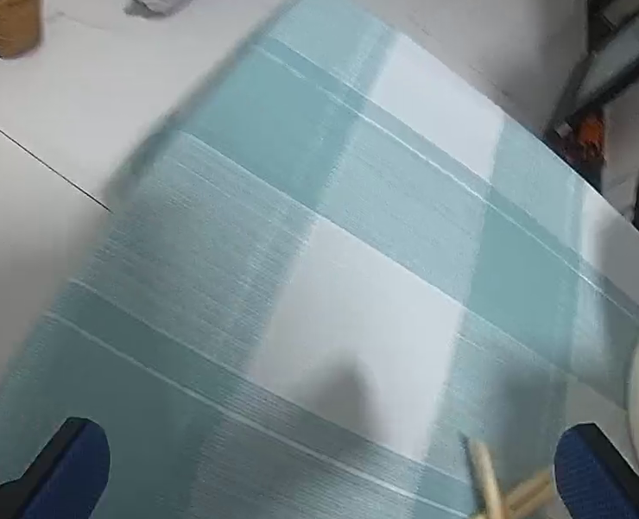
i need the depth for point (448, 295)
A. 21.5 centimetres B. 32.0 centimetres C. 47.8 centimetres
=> A. 21.5 centimetres
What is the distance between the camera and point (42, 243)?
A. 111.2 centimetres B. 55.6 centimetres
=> B. 55.6 centimetres
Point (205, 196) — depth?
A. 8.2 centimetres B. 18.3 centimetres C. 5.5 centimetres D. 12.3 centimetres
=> B. 18.3 centimetres
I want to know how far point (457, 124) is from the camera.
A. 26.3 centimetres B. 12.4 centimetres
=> A. 26.3 centimetres
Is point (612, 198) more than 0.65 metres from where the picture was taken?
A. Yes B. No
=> A. Yes
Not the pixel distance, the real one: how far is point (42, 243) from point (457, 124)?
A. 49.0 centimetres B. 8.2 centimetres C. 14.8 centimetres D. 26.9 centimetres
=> A. 49.0 centimetres
